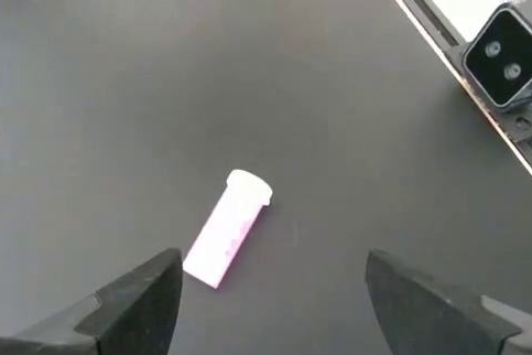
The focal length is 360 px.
(1) I need the width of the bottle at pixel <230, 226>. (in centimeters) Leave out the unit.
Solution: 2.3
(2) Give me a length estimate for the bottle at pixel <230, 226>. (in centimeters) Leave out the unit.
Solution: 6.4
(3) Quick one: depth of the bottle at pixel <230, 226>? (in centimeters) Leave out the unit.
Solution: 19.3
